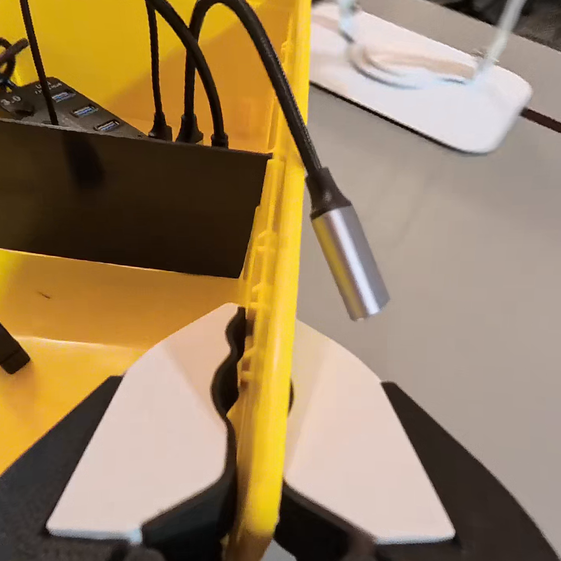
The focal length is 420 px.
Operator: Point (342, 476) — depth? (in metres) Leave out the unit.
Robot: 0.071
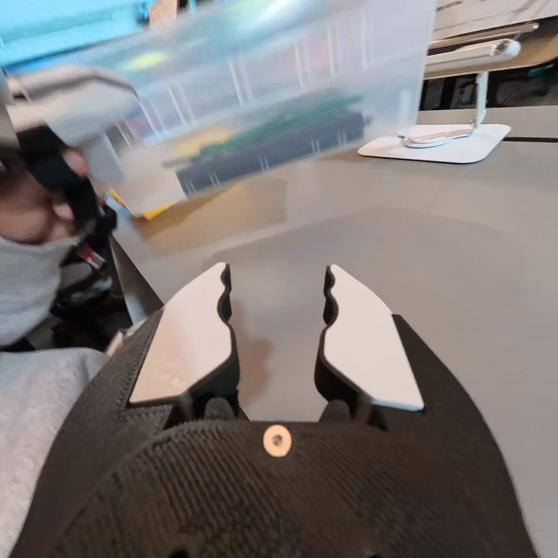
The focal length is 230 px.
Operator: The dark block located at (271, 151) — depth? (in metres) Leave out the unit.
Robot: 0.199
